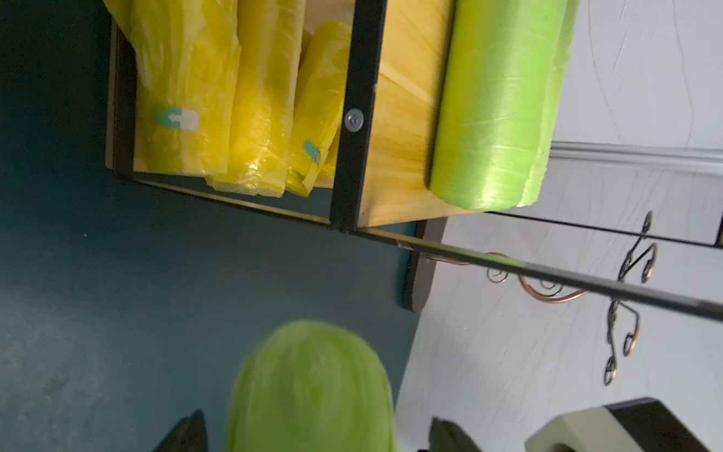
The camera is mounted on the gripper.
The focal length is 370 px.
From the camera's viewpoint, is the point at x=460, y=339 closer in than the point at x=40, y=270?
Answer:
nope
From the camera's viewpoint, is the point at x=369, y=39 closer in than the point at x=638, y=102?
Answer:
yep
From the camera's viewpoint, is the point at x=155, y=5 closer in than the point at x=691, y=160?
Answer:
yep
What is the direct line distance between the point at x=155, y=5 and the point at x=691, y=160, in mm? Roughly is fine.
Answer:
991
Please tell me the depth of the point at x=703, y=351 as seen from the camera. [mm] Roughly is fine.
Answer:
721
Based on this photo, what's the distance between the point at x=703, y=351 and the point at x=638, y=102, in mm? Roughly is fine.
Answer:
435
